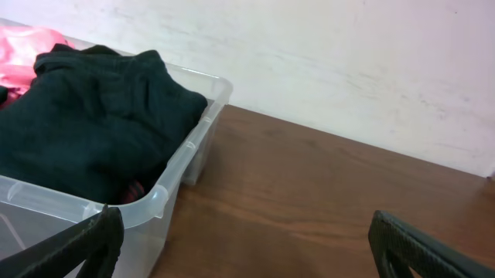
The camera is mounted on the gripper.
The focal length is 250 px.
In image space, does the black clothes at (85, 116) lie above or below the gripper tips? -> Above.
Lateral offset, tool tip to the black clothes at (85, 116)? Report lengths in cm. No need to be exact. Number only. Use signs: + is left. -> 14
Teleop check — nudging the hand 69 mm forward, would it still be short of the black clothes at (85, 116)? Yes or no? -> Yes.
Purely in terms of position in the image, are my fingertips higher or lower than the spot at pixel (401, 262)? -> Higher.
